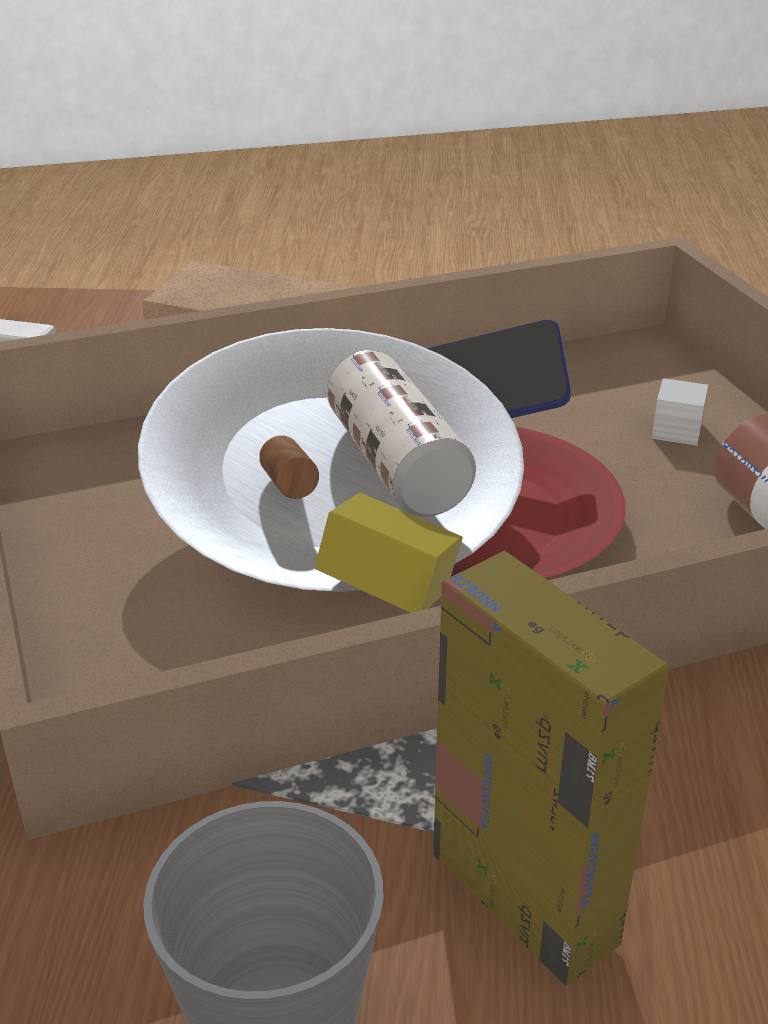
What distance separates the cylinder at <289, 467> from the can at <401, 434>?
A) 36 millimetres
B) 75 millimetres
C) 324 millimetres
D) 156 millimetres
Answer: B)
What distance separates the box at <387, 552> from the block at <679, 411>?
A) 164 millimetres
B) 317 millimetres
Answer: B)
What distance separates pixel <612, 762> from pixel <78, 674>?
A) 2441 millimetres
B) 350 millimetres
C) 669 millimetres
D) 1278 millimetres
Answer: B)
